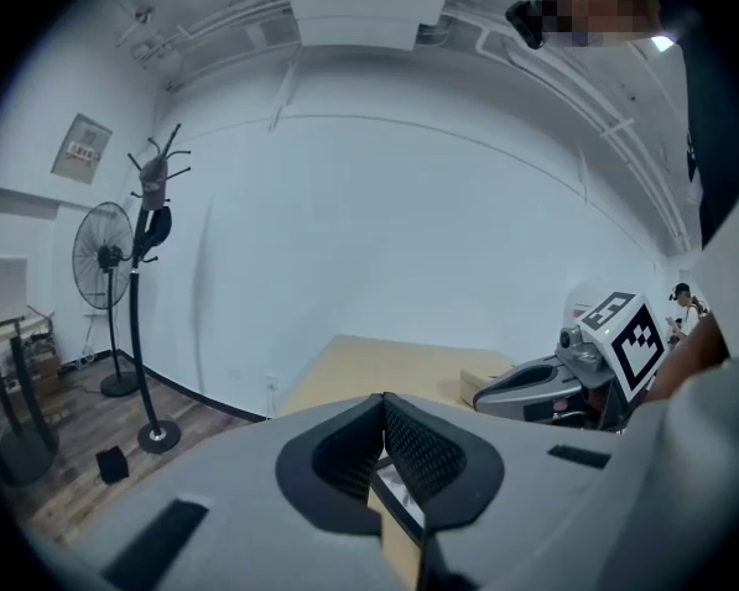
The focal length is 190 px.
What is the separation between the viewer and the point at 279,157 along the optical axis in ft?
3.165

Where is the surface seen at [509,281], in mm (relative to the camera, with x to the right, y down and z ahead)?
(858, -93, 984)

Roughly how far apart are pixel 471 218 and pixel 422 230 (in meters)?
0.315

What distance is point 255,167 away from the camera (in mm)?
968

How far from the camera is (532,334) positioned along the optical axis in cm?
99.4

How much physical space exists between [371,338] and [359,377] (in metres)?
0.452

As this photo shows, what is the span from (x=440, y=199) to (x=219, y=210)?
1375 millimetres

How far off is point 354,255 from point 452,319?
656mm

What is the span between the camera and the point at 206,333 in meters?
1.021

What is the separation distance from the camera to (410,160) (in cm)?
95.9

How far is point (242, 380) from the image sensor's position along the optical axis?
1037mm

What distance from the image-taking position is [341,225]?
0.985 meters

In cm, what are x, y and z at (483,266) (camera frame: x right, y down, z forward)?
(66.4, -17.4, 98.4)

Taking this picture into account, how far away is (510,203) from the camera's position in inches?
37.74

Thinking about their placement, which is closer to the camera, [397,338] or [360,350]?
[360,350]

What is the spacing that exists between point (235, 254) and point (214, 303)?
0.351 m

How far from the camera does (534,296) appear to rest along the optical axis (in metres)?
0.983

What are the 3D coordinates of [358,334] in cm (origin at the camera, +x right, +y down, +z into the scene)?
(-6.2, 21.5, 101.3)

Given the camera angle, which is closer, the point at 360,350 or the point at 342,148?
the point at 360,350

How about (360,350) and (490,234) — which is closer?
(360,350)

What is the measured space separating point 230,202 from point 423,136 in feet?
4.218
